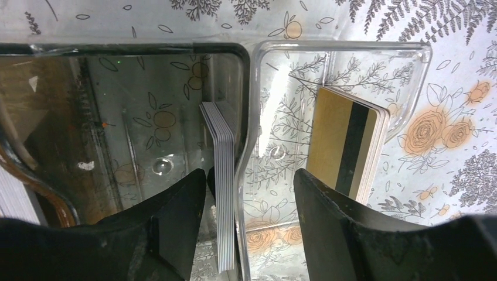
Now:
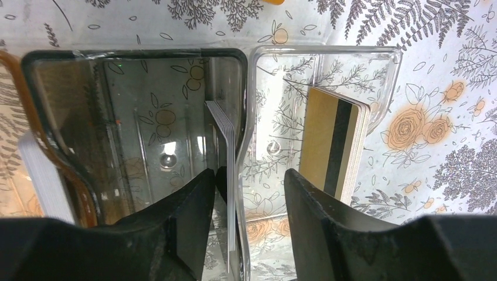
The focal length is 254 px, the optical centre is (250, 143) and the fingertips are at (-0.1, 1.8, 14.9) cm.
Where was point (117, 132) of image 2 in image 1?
[104, 136]
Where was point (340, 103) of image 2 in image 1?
[355, 105]
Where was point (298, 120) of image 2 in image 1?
[310, 123]
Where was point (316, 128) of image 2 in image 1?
[325, 131]
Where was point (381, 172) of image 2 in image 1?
[396, 178]
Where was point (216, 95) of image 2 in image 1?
[215, 96]
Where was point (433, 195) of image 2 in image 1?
[449, 201]
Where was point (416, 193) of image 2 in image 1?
[431, 200]
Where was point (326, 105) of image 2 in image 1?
[338, 107]
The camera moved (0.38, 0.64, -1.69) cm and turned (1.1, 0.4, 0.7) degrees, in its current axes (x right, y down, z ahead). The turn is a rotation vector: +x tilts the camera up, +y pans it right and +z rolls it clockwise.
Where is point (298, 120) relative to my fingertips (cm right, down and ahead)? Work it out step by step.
Match in image 1: (310, 123)
Lens distortion: small
With the camera's turn undone = (310, 123) rotated by (-1.1, -0.4, -0.7) degrees = (308, 127)
Disparity in x = 308 − 298 = 10 px
Pixels from centre = 308 − 250 = 58 px
Depth = (focal length × move right − pixels from centre × move ahead) ÷ disparity = (254 × 0.38 − 58 × (-1.69)) ÷ 10 = (96.52 − (-98.02)) ÷ 10 = 194.54 ÷ 10 = 19.5 cm
Right of the camera = (x − centre x) × depth ÷ focal length = (298 − 250) × 19.5 ÷ 254 = 3.7 cm
Down from the camera = (y − centre y) × depth ÷ focal length = (120 − 143) × 19.5 ÷ 254 = -1.8 cm
Offset = (right, down, depth) − fingertips = (3.7, -1.8, 19.5) − (-0.1, 1.8, 14.9) = (3.8, -3.6, 4.6) cm
Between the fingers? no
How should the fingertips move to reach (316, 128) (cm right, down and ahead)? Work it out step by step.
Match in image 1: (325, 131)
Lens distortion: small
With the camera's turn undone = (325, 131) rotated by (-1.1, -0.4, -0.7) degrees = (323, 135)
Disparity in x = 323 − 316 = 7 px, too small to triangulate
Depth by eye ≈ 18.4 cm
Right of the camera = (x − centre x) × depth ÷ focal length = (316 − 250) × 18.4 ÷ 254 = 4.8 cm
Down from the camera = (y − centre y) × depth ÷ focal length = (128 − 143) × 18.4 ÷ 254 = -1.1 cm
Offset = (right, down, depth) − fingertips = (4.8, -1.1, 18.4) − (-0.1, 1.8, 14.9) = (4.9, -2.9, 3.5) cm
Between the fingers? no
